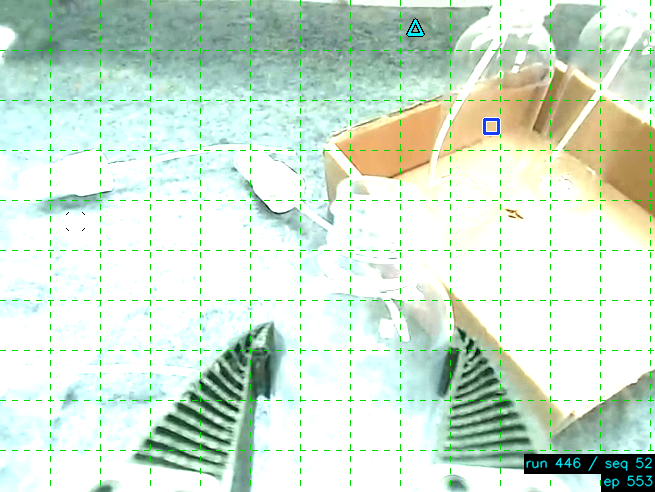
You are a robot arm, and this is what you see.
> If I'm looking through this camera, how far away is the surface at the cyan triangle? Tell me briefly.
Roughly 14.8 inches from the viewpoint.
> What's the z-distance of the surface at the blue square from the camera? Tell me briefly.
Somewhere near 7.9 inches.
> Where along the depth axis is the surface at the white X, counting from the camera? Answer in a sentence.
The surface at the white X sits about 9.7 inches away.
